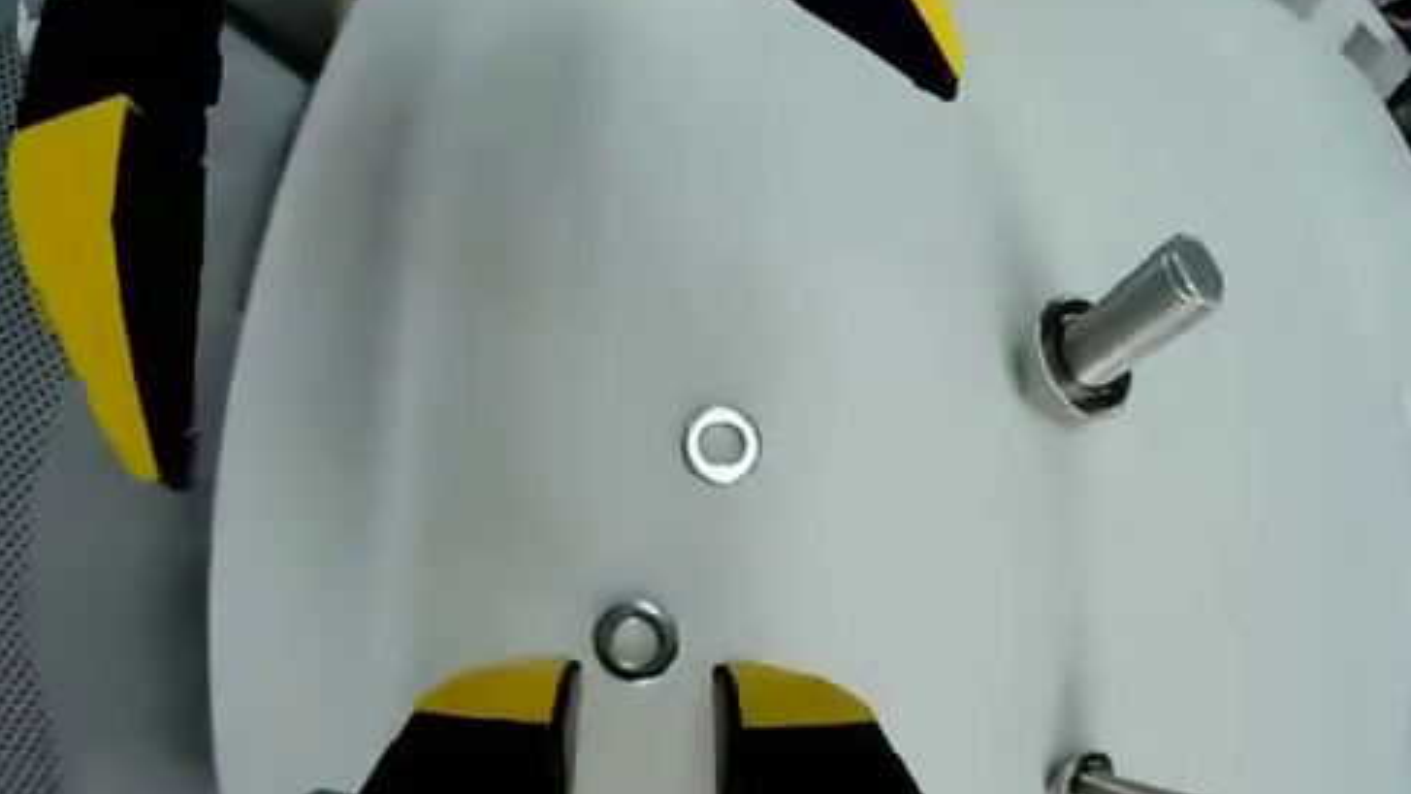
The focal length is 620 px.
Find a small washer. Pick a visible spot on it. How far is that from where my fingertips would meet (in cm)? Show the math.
Where the fingertips would meet: at (639, 677), depth ≈ 12.5 cm
Small washer: at (720, 469), depth ≈ 14.7 cm
Forward = object depth - fingertip depth = 14.7 - 12.5 = 2.2 cm
Right of the fingertips ≈ 2.0 cm
Down from the fingertips ≈ -4.4 cm
Straight-line distance = sqrt(forward^2 + right^2 + down^2) = sqrt(2.2^2 + 2.0^2 + (-4.4)^2) = 5.3 cm
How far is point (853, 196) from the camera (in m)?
0.17
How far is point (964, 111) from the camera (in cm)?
18.2
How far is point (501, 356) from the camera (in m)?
0.16
